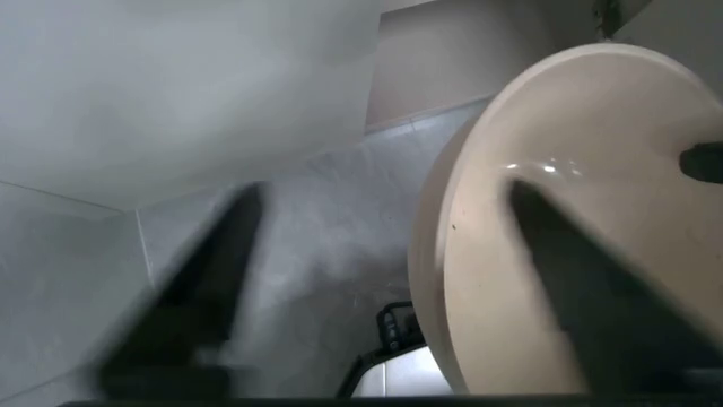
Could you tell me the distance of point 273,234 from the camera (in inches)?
27.12

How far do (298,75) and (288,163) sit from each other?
0.28 m

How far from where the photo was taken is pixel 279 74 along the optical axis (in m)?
0.34

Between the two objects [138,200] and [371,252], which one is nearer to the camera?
[138,200]

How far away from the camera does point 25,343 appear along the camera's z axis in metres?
0.39

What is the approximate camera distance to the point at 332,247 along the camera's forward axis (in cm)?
69.3

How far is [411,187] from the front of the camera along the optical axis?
72.2cm

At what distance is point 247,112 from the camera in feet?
1.31

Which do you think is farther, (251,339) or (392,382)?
(251,339)

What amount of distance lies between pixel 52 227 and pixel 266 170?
0.29m

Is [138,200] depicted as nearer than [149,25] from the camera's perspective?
No

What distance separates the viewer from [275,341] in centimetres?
66.1

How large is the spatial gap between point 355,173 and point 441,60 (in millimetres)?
254

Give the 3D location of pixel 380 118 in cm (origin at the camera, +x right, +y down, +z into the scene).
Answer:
(3.2, -14.9, 61.0)

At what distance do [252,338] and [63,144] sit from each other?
442 millimetres

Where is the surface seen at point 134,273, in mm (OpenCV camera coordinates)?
(-382, 110, 620)

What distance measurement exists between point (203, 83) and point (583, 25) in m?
0.58

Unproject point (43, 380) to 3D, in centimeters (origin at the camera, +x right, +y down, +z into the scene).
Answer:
(-34.3, 18.6, 39.4)

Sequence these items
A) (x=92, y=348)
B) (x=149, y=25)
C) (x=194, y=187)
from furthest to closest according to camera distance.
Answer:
(x=194, y=187), (x=92, y=348), (x=149, y=25)

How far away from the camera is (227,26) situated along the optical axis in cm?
26.2

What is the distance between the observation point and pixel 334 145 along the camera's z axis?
60.2 centimetres

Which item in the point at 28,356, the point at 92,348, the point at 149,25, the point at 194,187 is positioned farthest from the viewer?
the point at 194,187

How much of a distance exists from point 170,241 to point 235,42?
0.50 m
